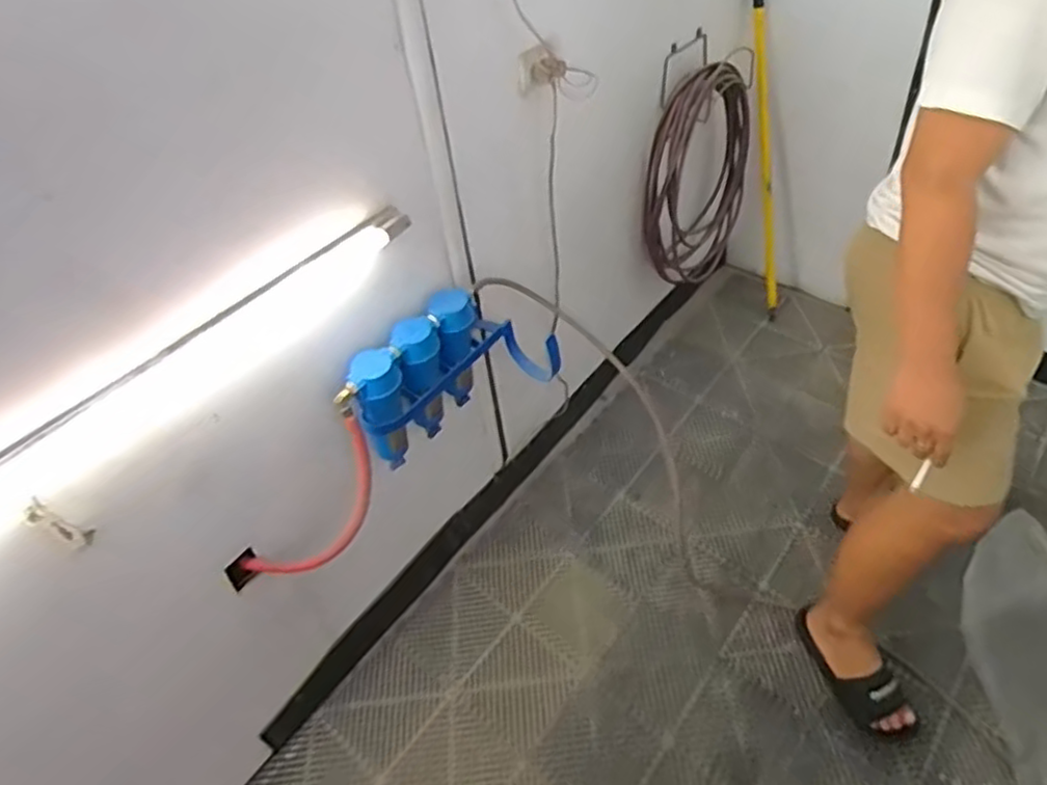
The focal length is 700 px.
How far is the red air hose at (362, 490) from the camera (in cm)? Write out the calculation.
Edges: (362, 430), (248, 583)
Real size ≈ 32.9 cm
Apparent size = √((362 − 248)² + (583 − 430)²) = 191 px
Distance from the camera = focal length × real size / apparent size = 700 × 32.9 / 191 = 120.6 cm
